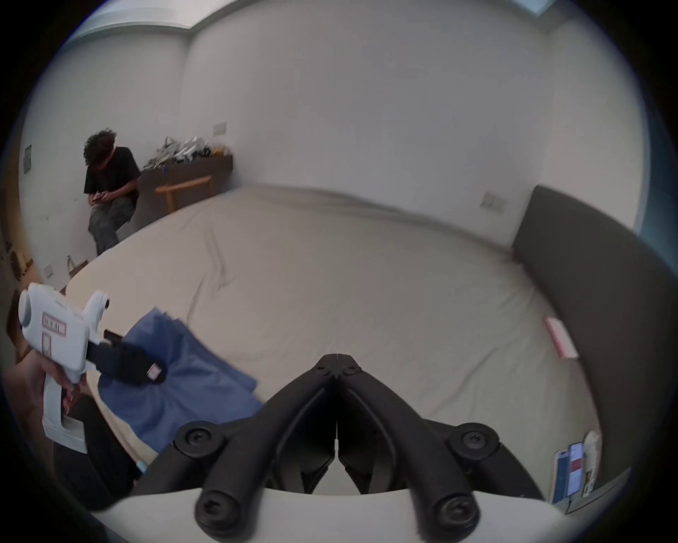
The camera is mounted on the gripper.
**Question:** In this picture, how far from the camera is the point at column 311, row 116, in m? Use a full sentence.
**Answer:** The estimated depth of the point at column 311, row 116 from the camera is 1.067 metres.

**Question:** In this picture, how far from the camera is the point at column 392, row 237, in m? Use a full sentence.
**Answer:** The estimated depth of the point at column 392, row 237 from the camera is 0.856 metres.

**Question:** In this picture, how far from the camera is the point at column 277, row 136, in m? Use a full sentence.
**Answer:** The estimated depth of the point at column 277, row 136 from the camera is 1.202 metres.

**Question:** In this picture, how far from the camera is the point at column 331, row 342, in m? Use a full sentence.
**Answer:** The estimated depth of the point at column 331, row 342 from the camera is 0.389 metres.

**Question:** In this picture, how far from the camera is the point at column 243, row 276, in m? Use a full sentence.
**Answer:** The estimated depth of the point at column 243, row 276 from the camera is 0.514 metres.

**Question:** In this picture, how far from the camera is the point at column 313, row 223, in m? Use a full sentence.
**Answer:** The estimated depth of the point at column 313, row 223 from the camera is 0.859 metres.

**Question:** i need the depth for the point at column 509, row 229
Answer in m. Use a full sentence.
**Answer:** The camera is separated from the point at column 509, row 229 by 1.025 metres.

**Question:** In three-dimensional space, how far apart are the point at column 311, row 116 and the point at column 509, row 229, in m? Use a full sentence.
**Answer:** The point at column 311, row 116 and the point at column 509, row 229 sit about 1.548 metres from each other.

